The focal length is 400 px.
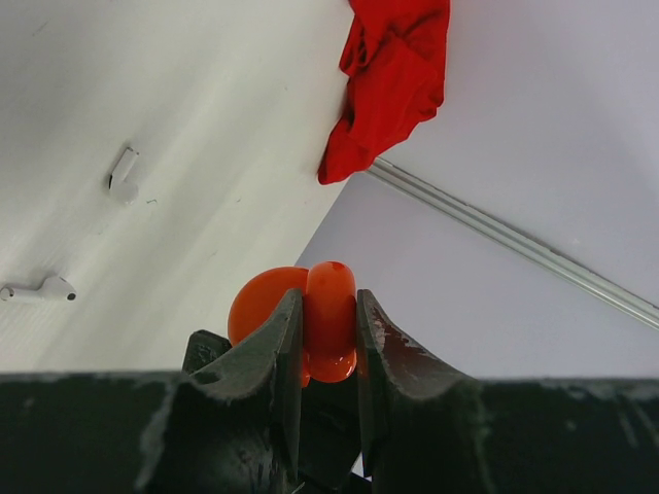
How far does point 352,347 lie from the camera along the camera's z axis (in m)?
0.139

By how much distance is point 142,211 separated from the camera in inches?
9.72

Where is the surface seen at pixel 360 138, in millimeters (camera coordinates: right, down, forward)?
(32, -139, 518)

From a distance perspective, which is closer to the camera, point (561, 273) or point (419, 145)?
point (419, 145)

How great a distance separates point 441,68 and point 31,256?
50.7 cm

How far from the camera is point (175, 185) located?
0.870ft

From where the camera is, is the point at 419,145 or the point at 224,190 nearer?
the point at 224,190

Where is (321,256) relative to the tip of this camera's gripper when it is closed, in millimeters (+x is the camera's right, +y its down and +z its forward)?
(-27, 2, 671)

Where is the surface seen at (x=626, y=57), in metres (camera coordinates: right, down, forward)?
(0.301, -0.196, 0.411)

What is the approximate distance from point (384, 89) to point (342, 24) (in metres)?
0.117

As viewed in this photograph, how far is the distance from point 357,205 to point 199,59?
2.107 feet

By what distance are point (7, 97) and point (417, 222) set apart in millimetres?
760

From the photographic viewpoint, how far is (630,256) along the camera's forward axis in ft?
2.316

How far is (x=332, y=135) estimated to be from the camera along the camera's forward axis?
527 millimetres

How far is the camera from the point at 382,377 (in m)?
0.082

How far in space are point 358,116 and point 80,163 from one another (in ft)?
1.175

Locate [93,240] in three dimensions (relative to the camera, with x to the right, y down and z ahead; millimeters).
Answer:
(-134, -3, 219)

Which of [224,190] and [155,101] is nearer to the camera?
[155,101]

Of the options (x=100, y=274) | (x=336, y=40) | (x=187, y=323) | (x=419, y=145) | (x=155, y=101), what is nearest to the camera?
(x=155, y=101)

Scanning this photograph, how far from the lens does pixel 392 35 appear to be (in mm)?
456

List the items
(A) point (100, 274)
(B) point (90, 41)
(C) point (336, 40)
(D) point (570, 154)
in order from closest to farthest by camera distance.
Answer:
(B) point (90, 41)
(A) point (100, 274)
(C) point (336, 40)
(D) point (570, 154)

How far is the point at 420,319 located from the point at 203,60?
662 mm

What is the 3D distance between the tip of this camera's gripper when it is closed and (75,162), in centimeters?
13.4

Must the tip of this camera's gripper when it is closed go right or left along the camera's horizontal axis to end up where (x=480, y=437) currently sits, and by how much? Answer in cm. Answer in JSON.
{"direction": "right", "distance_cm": 1.6}

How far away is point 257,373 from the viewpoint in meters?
0.079

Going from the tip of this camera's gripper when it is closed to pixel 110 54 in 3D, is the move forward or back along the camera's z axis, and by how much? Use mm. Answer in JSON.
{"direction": "forward", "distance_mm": 20}

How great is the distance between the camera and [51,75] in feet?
0.496
